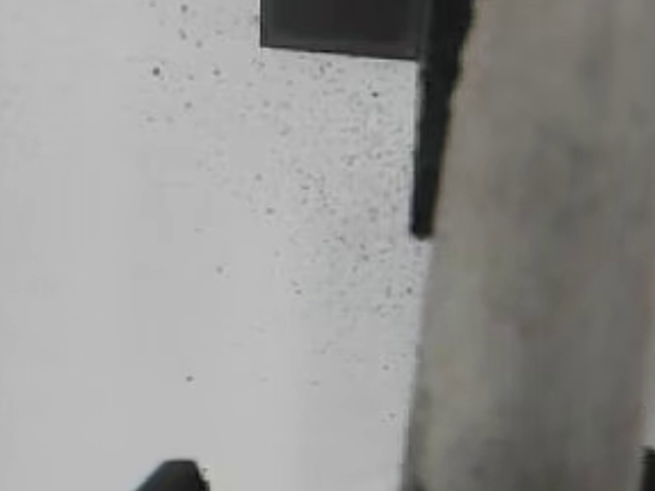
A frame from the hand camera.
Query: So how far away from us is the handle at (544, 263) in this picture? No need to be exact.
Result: 7 cm.
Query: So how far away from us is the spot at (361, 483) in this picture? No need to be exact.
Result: 24 cm.
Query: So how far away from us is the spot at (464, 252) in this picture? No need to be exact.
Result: 8 cm.
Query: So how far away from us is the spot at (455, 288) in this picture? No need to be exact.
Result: 8 cm.
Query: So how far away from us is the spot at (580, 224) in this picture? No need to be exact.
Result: 7 cm.
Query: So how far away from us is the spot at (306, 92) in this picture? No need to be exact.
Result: 22 cm.
